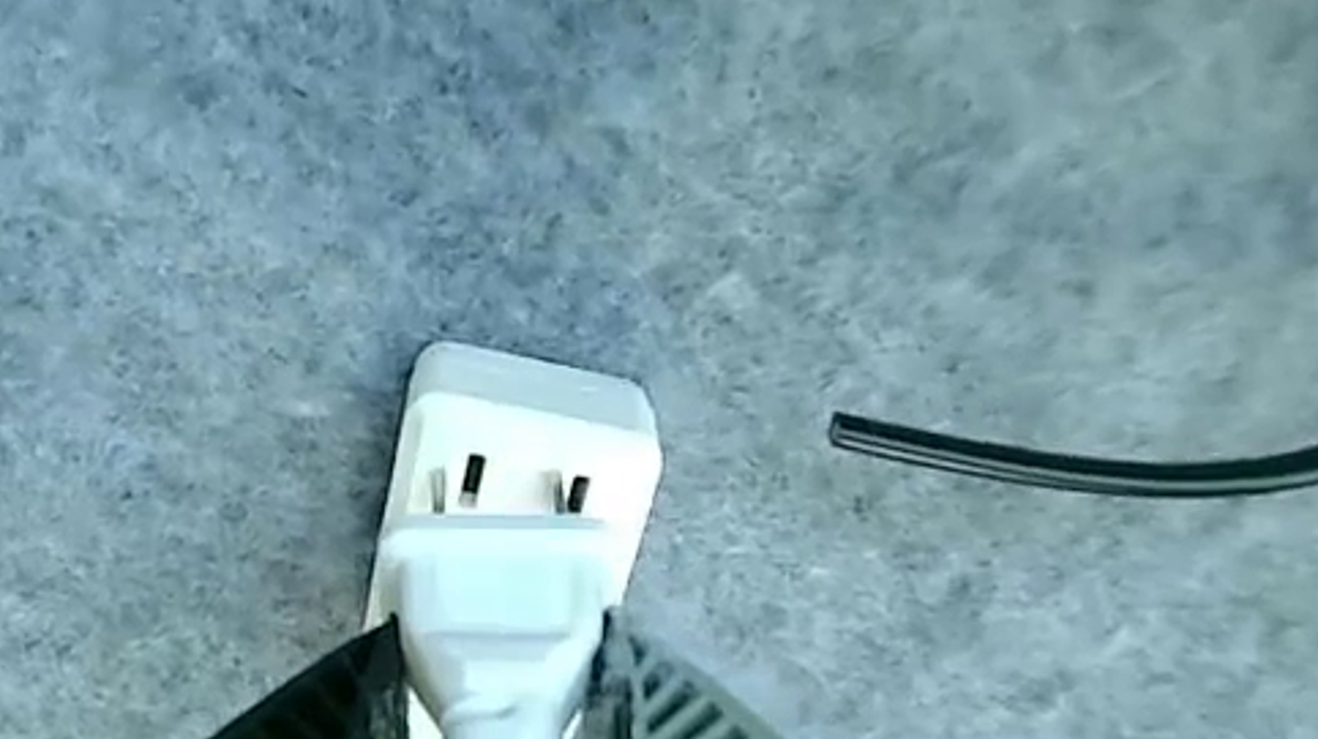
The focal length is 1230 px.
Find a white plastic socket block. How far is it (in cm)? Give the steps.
Location: (508, 434)
Opposite edges: (401, 434), (651, 500)
Apparent size = sqrt((651 - 401)**2 + (500 - 434)**2) = 259 px
Actual size ~ 3.1 cm
Distance = focal length * actual size / apparent size = 1230 * 3.1 / 259 = 14.7 cm
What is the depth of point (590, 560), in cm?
13.0
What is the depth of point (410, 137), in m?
0.138
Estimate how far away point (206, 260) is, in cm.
14.7
